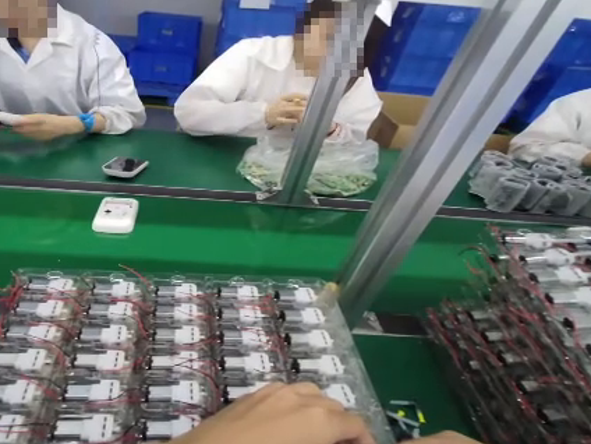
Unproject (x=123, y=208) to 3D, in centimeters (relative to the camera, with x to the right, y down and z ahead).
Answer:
(-27.6, -2.9, 66.7)

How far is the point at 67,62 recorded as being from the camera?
2.942 ft

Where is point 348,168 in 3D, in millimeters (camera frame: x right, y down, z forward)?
(97, -141, 895)

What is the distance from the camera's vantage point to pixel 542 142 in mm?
1395

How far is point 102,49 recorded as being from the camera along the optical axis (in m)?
0.890

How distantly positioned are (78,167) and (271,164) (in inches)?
17.90

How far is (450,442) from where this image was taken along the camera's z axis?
30.7 cm

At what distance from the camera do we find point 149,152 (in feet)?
3.264

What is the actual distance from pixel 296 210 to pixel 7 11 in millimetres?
772

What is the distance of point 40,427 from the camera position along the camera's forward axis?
27.3 cm

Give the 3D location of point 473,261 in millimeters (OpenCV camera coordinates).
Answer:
(183, 54, 518)

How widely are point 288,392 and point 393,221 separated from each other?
0.219 metres

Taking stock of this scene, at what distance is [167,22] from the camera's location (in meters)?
3.291

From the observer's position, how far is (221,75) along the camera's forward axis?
96.2 cm

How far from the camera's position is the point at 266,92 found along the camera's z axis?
103.2 centimetres
